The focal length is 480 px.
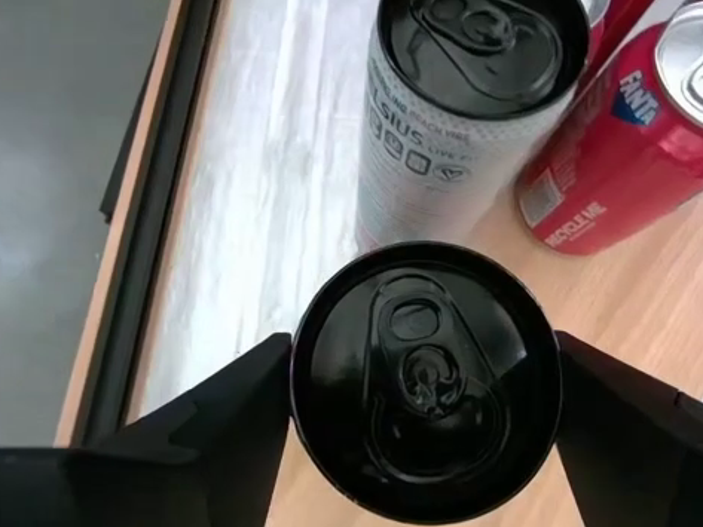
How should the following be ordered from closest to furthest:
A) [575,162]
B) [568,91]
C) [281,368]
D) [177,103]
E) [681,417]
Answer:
[681,417] < [281,368] < [568,91] < [575,162] < [177,103]

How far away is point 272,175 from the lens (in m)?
0.327

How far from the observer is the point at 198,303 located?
0.990 feet

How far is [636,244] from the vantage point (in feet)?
0.887

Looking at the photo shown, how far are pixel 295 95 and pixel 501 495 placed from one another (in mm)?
313

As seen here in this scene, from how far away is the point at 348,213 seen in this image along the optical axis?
0.320 m

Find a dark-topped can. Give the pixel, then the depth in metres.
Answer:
[425, 382], 0.093 metres

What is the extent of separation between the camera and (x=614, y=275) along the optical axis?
0.264m

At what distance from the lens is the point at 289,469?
0.764 feet

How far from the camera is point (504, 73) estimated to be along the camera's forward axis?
121 millimetres

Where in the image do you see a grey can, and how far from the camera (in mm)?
[470,107], 118 mm

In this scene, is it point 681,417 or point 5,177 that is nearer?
point 681,417

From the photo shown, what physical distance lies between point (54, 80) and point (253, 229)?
1.320 meters

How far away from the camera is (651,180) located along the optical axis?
183 millimetres

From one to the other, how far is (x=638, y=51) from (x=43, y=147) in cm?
141.7

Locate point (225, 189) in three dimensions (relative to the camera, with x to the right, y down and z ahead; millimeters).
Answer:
(-84, -50, 324)

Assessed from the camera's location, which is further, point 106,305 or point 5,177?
point 5,177

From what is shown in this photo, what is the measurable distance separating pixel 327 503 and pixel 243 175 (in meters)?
0.210

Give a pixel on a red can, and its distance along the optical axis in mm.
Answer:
(663, 122), 164 mm

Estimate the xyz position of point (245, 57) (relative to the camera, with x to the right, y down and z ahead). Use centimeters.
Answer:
(-7.7, -15.1, 35.4)
